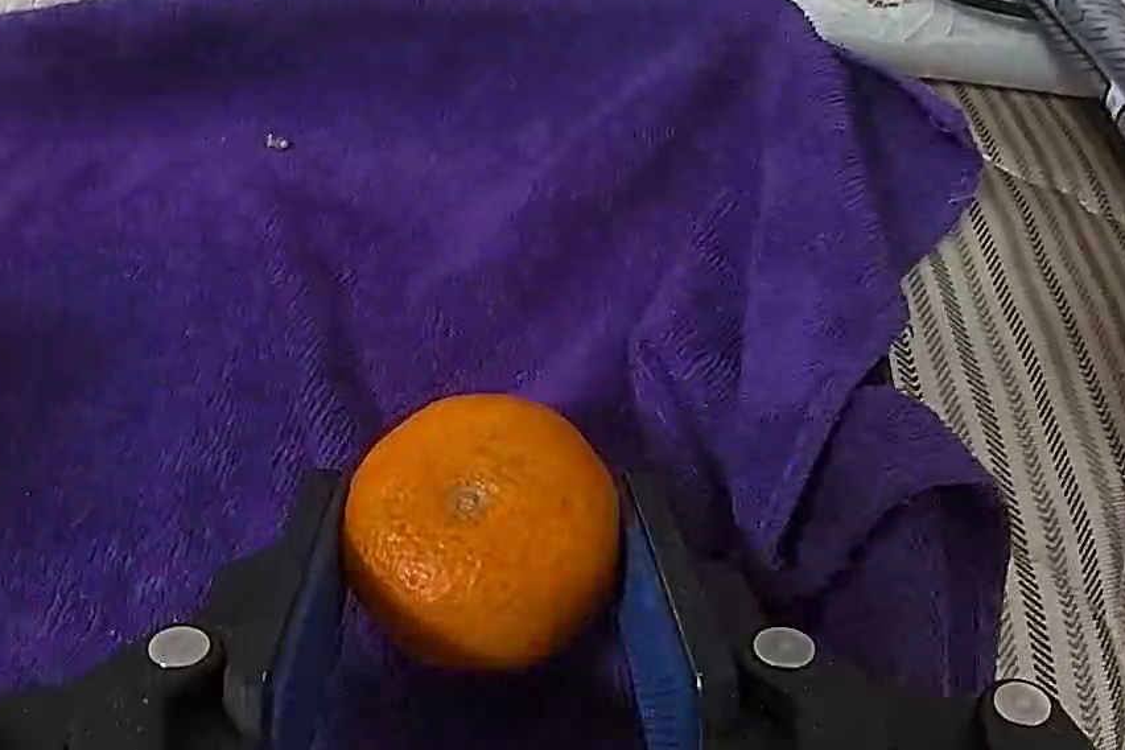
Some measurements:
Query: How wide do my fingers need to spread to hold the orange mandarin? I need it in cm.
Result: 3.7
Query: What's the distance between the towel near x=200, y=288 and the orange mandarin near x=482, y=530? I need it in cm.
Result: 9.7
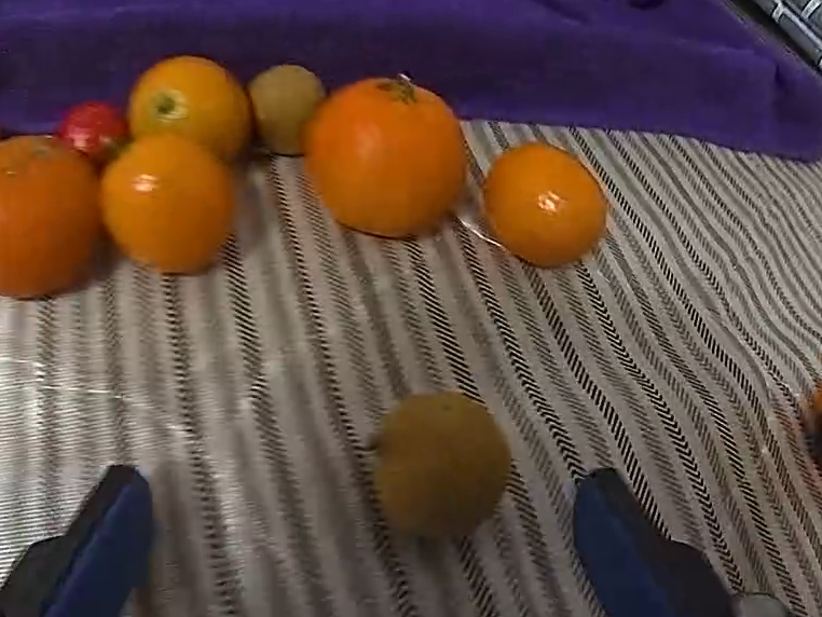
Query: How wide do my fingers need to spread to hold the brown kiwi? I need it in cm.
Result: 2.8
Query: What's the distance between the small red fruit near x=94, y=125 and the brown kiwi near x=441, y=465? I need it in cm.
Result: 12.0
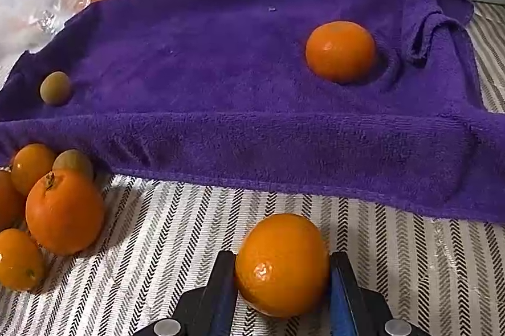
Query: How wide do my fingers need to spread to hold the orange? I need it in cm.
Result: 4.1
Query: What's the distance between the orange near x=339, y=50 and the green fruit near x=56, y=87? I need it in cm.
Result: 21.6
